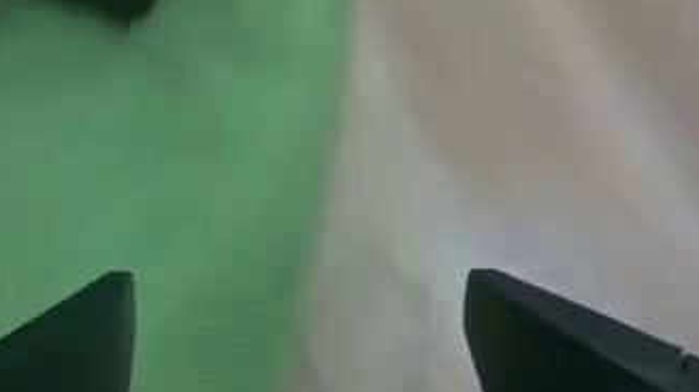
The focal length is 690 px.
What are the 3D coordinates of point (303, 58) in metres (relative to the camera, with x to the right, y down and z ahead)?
(-0.012, -0.035, 0.174)

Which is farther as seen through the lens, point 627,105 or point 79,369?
point 627,105

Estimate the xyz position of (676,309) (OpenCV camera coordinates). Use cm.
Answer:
(6.7, 2.4, 15.8)

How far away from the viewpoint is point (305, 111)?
0.557ft

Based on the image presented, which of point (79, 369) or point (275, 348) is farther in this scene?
point (275, 348)

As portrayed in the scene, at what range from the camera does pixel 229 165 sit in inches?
6.53

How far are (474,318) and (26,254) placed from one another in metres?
0.110

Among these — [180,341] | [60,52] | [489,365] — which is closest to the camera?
[489,365]

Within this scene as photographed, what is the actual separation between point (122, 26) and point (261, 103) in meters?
0.044

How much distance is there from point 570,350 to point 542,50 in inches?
4.28

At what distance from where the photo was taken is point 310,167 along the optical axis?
0.545 feet

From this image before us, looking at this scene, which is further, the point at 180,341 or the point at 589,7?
the point at 589,7

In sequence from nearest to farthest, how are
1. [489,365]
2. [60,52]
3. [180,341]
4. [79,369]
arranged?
1. [79,369]
2. [489,365]
3. [180,341]
4. [60,52]

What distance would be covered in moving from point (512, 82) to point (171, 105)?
8.4 cm

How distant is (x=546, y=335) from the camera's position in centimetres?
8.9

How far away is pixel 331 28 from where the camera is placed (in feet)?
0.581

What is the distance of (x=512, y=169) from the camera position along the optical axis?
167mm

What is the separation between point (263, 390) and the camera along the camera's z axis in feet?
0.495

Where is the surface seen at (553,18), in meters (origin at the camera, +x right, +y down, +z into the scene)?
(0.049, -0.044, 0.180)

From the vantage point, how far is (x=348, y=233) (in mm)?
163

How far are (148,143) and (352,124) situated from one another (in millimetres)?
51

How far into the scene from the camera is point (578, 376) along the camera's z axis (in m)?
0.083

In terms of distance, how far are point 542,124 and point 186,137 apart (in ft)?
0.278
